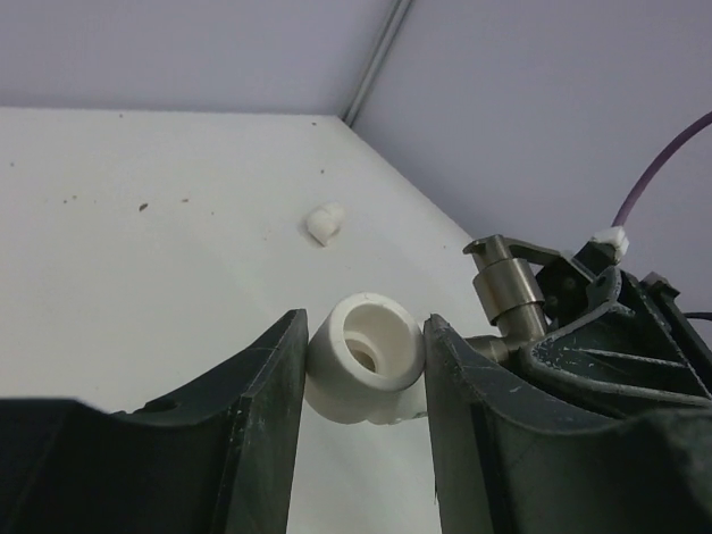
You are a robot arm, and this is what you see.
Give me the direct distance from the surface at x=228, y=267 to the surface at x=88, y=168.
=> approximately 19.9 centimeters
Give me the direct distance from the surface at x=192, y=314 to the surface at x=281, y=230.
=> approximately 18.9 centimeters
Give me the direct distance from the surface at x=243, y=457 to the surface at x=45, y=314.
=> approximately 36.6 centimeters
Between the surface at x=88, y=168 and the surface at x=45, y=314, what's closest to the camera?
=> the surface at x=45, y=314
What distance is the surface at x=281, y=230 from the camera at?
=> approximately 57.6 centimeters
Tell me how far into the scene the surface at x=228, y=267 sits, measured from the camera.
=> approximately 48.7 centimeters
i need the depth for the surface at x=391, y=107
=> approximately 91.4 centimeters
